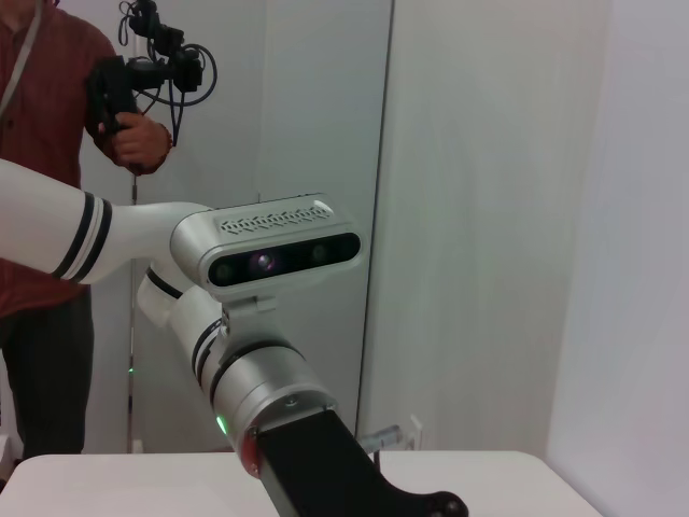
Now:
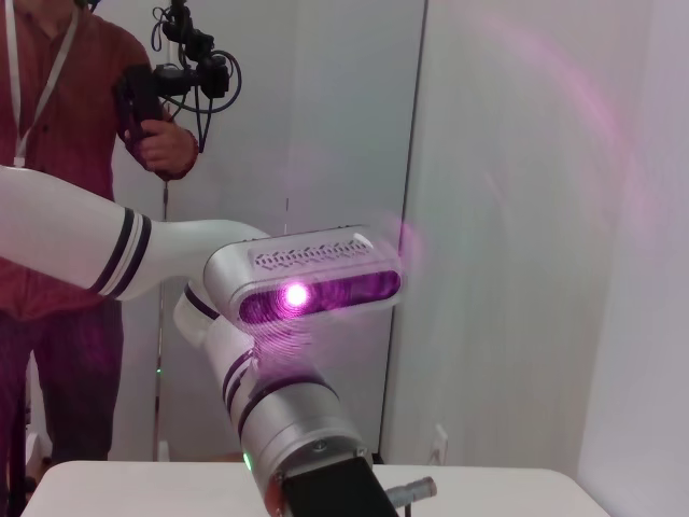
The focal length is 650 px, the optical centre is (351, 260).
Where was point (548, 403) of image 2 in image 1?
[518, 389]
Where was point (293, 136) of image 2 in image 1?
[263, 131]
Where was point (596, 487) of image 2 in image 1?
[564, 466]
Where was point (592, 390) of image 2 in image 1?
[559, 372]
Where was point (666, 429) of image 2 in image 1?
[630, 406]
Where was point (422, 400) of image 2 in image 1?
[396, 391]
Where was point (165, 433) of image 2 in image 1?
[139, 432]
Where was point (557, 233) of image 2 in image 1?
[524, 222]
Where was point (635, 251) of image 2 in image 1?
[598, 235]
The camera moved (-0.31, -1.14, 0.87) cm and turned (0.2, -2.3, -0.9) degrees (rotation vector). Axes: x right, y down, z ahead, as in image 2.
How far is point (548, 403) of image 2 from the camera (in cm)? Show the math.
Match in image 1: (518, 389)
Lens distortion: small
With the camera's turn undone = (518, 389) rotated by (-0.2, 2.3, 0.9) degrees = (544, 396)
Parallax in y = 396 − 403 = -7 px, too small to triangulate
Depth by eye ≈ 113.7 cm
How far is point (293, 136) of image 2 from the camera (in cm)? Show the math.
Match in image 1: (263, 131)
Lens distortion: small
With the camera's turn undone = (263, 131) rotated by (-0.2, 2.3, 0.9) degrees = (291, 133)
Parallax in y = 133 − 136 = -3 px, too small to triangulate
Depth by eye ≈ 208.1 cm
